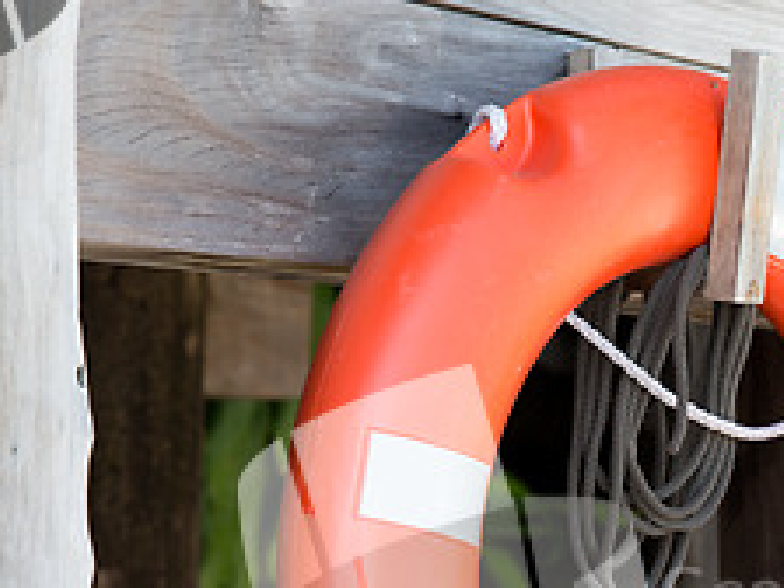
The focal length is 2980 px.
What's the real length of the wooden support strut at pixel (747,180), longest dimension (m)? 0.170
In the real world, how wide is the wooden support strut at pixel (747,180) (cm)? 3.6
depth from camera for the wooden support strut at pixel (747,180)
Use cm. 202.7
